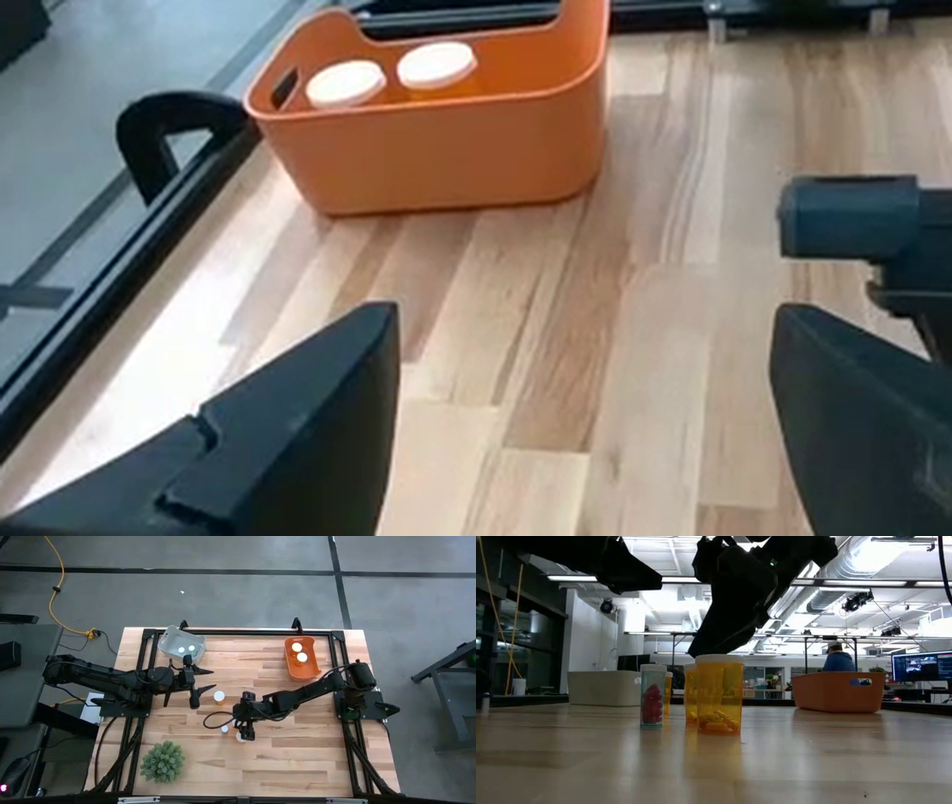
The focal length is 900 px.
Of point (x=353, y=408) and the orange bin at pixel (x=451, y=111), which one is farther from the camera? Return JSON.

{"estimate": "orange bin at pixel (x=451, y=111)"}

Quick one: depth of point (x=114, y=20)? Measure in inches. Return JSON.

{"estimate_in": 128.9}

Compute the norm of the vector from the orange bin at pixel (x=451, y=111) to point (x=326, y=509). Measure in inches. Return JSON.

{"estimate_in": 15.2}

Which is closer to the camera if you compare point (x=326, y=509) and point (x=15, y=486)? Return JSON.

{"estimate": "point (x=326, y=509)"}

